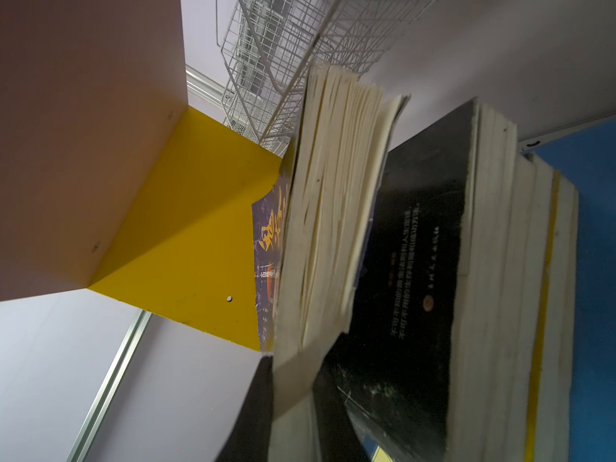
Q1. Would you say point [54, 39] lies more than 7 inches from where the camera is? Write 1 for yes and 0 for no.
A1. 0

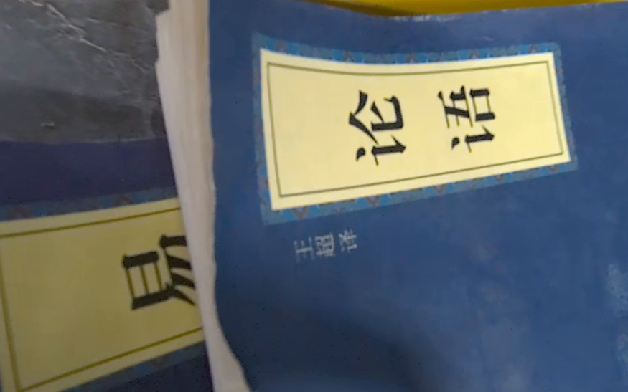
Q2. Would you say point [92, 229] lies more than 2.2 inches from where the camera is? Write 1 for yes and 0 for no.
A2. 1

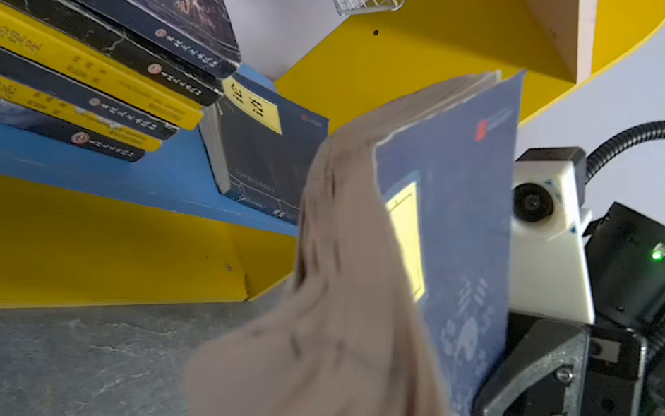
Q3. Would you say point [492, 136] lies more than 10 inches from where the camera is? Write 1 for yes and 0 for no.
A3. 0

